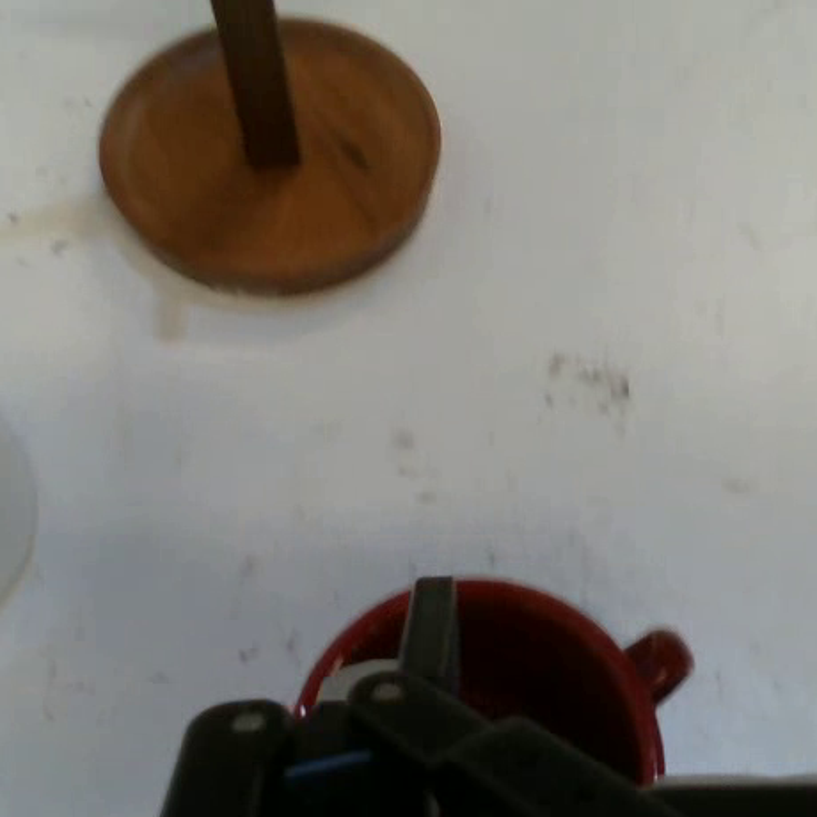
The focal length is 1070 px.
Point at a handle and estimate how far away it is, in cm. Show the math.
Location: (661, 659)
Edges: (644, 635), (678, 685)
Apparent size = sqrt((678 - 644)^2 + (685 - 635)^2) = 60 px
True size: about 1.9 cm
Depth = focal length * true size / apparent size = 1070 * 1.9 / 60 = 33.9 cm
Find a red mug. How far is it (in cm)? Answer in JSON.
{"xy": [539, 661], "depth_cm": 33.8}
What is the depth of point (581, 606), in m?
0.393
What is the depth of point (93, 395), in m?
0.436
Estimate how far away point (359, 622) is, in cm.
30.2
